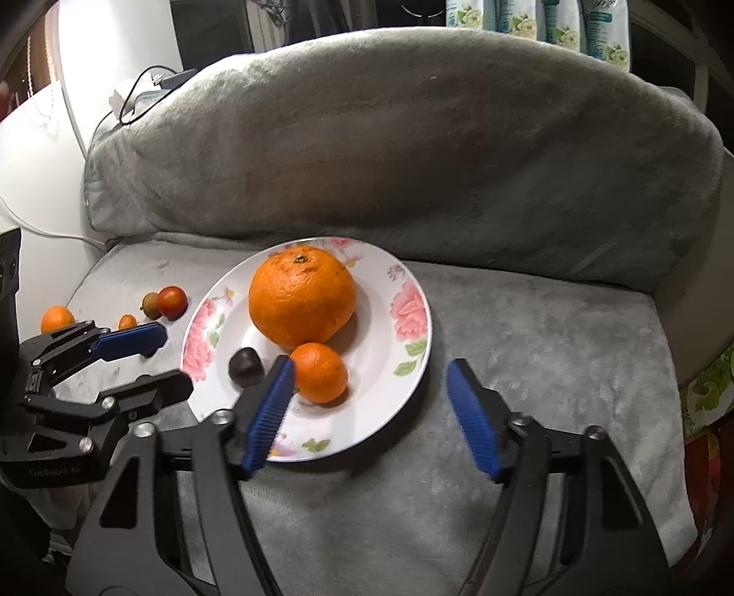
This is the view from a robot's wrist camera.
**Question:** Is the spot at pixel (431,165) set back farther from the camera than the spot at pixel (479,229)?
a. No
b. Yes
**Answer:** a. No

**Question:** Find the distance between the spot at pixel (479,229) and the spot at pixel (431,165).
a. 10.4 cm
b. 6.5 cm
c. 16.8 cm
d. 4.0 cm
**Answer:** b. 6.5 cm

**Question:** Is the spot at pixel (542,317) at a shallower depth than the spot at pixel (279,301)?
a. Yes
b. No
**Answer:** b. No

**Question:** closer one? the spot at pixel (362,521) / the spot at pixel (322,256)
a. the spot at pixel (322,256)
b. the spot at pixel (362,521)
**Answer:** b. the spot at pixel (362,521)

